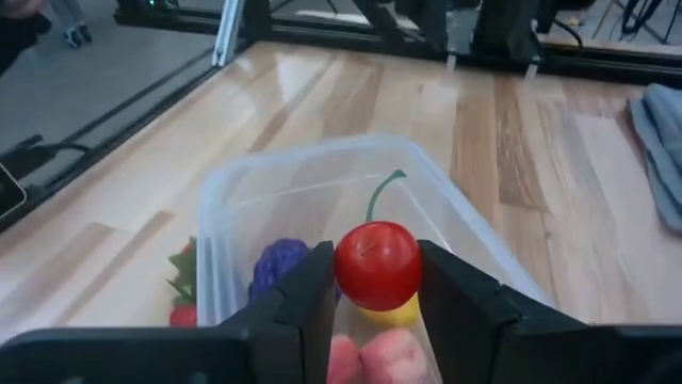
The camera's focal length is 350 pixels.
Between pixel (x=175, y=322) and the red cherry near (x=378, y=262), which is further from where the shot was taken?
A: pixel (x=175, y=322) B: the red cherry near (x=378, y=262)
A
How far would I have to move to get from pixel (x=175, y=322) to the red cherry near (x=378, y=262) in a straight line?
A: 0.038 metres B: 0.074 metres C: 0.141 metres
C
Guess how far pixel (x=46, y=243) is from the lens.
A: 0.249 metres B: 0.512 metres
A
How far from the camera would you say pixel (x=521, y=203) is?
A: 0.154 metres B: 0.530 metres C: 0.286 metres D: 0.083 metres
C
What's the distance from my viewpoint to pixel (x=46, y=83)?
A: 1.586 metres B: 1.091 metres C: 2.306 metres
C
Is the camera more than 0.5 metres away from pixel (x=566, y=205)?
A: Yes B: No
B
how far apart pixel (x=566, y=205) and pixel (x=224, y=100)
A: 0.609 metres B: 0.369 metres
B
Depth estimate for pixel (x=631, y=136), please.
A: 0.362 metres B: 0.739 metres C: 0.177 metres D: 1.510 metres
A
